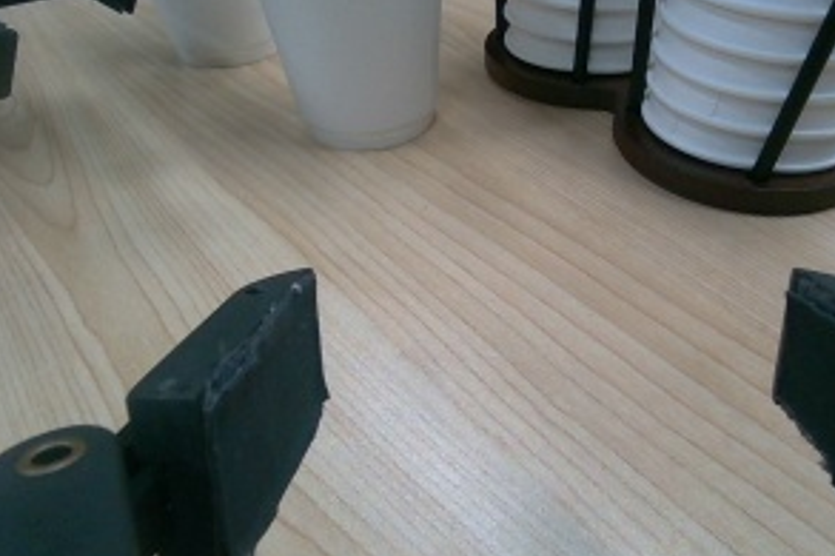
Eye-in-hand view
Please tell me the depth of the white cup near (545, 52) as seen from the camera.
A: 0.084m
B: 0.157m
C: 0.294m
C
